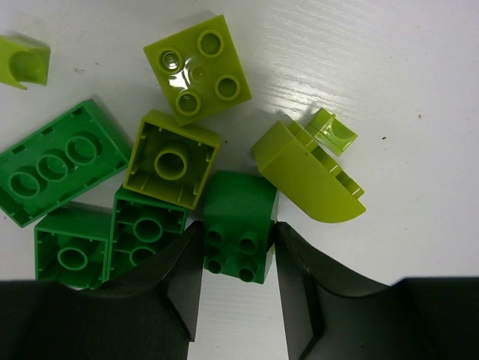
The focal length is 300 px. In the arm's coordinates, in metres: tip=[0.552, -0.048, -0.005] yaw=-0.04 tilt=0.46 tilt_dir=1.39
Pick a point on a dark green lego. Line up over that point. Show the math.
Dark green lego: pixel (240, 204)
Where the gripper would land: (239, 226)
Gap right in the image ≈ 0.000 m
Gap up in the image ≈ 0.020 m
Image right, in the arm's axes = (cos(yaw), sin(yaw)) = (cos(-0.04), sin(-0.04)) = (0.999, -0.040)
Image up, in the arm's axes = (-sin(yaw), cos(yaw)) = (0.040, 0.999)
Move = gap right * image right + gap up * image up = 0.000 * (0.999, -0.040) + 0.020 * (0.040, 0.999) = (0.001, 0.020) m
New position = tip + move = (0.552, -0.048) + (0.001, 0.020) = (0.553, -0.028) m
Distance to move = sqrt(0.001^2 + 0.020^2) = 0.02002 m
Lined up already (within 0.02 m)? 0.02002 >= 0.02, so no
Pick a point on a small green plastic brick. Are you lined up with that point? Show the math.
Small green plastic brick: pixel (195, 64)
Where the gripper would land: (239, 226)
Gap right in the image ≈ -0.016 m
Gap up in the image ≈ 0.076 m
Image right, in the arm's axes = (cos(yaw), sin(yaw)) = (cos(-0.04), sin(-0.04)) = (0.999, -0.040)
Image up, in the arm's axes = (-sin(yaw), cos(yaw)) = (0.040, 0.999)
Move = gap right * image right + gap up * image up = -0.016 * (0.999, -0.040) + 0.076 * (0.040, 0.999) = (-0.013, 0.077) m
New position = tip + move = (0.552, -0.048) + (-0.013, 0.077) = (0.539, 0.029) m
Distance to move = sqrt((-0.013)^2 + 0.077^2) = 0.078 m
Lined up (within 0.02 m)? 0.078 >= 0.02, so no
